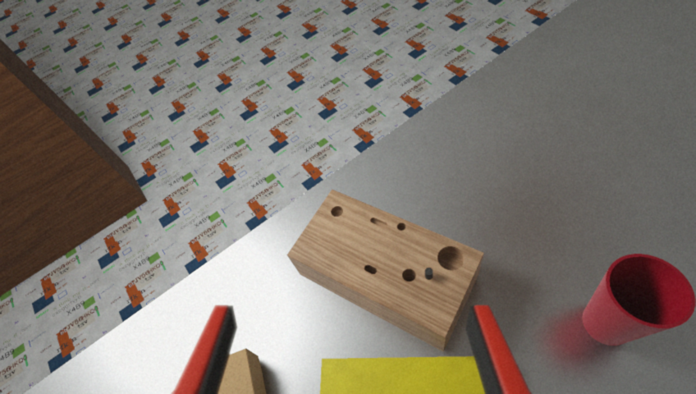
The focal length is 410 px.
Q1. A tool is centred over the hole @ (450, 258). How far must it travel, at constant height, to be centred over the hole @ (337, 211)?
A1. Approx. 14.8 cm

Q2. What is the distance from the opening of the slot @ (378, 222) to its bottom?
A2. Approx. 0.6 cm

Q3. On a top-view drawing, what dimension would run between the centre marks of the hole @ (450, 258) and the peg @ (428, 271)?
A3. Approx. 3.3 cm

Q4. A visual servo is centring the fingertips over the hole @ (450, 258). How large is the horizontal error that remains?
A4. Approx. 16.7 cm

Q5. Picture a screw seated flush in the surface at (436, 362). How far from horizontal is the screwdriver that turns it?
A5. Approx. 90°

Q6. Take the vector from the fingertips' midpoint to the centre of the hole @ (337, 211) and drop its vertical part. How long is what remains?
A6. Approx. 23.7 cm

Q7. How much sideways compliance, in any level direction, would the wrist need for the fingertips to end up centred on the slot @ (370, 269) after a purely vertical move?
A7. Approx. 15.0 cm

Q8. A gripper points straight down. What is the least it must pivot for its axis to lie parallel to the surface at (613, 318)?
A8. Approx. 6°

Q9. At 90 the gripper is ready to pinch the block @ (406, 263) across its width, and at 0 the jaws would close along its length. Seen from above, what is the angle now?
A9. Approx. 31°

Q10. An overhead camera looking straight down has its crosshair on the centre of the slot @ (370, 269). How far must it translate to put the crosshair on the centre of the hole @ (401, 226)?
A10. Approx. 6.4 cm

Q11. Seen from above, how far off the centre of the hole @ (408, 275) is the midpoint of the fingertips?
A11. Approx. 13.9 cm

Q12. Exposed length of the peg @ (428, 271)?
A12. Approx. 1.4 cm

